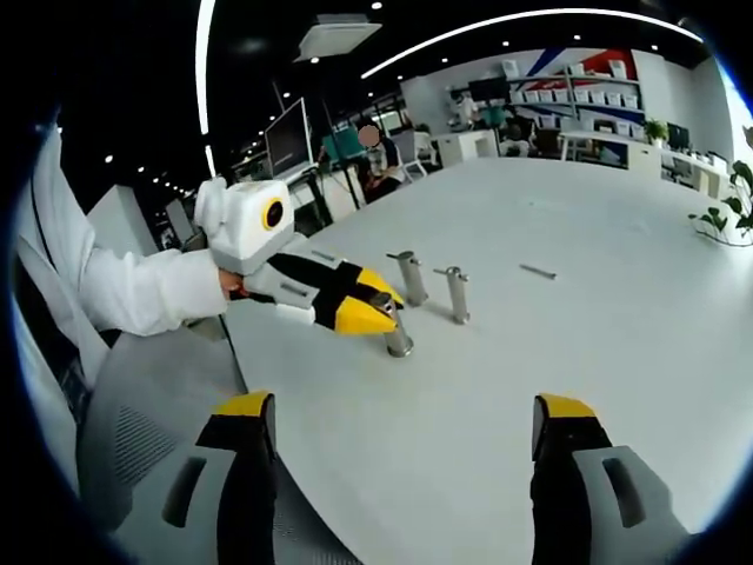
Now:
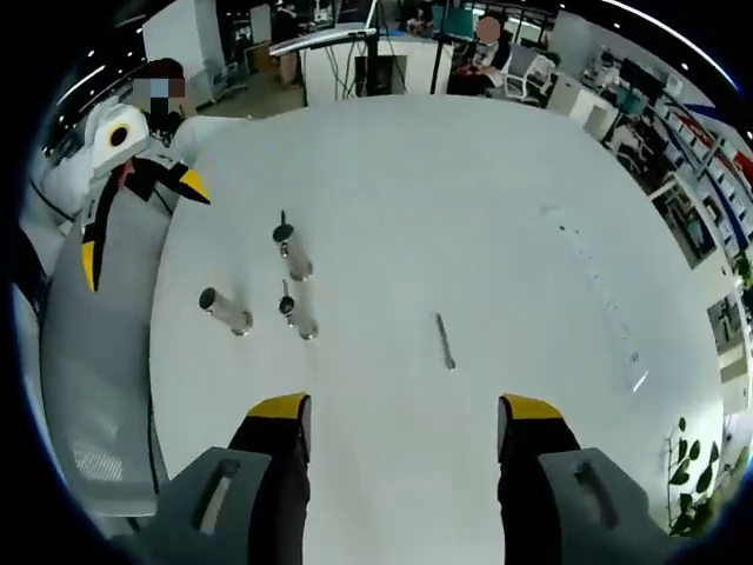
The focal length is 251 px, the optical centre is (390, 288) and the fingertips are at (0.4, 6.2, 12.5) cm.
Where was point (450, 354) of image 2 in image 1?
[547, 273]
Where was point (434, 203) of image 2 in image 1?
[458, 232]
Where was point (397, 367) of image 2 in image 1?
[530, 296]
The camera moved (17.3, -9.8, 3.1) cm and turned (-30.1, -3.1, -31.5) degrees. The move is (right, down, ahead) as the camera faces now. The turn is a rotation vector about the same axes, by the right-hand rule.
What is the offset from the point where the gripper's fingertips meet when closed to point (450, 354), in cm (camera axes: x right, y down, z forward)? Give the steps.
Same point in image 1: (547, 273)
Lens distortion: too large to triangulate
Depth ≈ 21.3 cm
Right of the camera ≈ 5.3 cm
Down from the camera ≈ 5.9 cm
From the fingertips = (right, down, depth) - fingertips = (5.3, 5.9, 21.3) - (0.4, 6.2, 12.5) = (4.9, -0.3, 8.8) cm
Between the fingers? no
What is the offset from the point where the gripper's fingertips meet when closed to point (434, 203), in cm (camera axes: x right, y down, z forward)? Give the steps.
Same point in image 1: (458, 232)
Lens distortion: small
Corrected for the turn = (458, 232) rotated by (30.1, 3.1, 31.5) degrees = (559, 132)
Disparity in x = 559 - 434 = 125 px
Pixels from centre = 559 - 390 = 169 px
Depth = (focal length * move right - pixels from centre * move ahead) / disparity = (251 * 17.3 - 169 * 3.1) / 125 = (4342.3 - 523.9) / 125 = 3818.4 / 125 = 30.5 cm
Right of the camera ≈ 5.6 cm
Down from the camera ≈ -10.9 cm
From the fingertips = (right, down, depth) - fingertips = (5.6, -10.9, 30.5) - (0.4, 6.2, 12.5) = (5.2, -17.1, 18.0) cm
Between the fingers? no
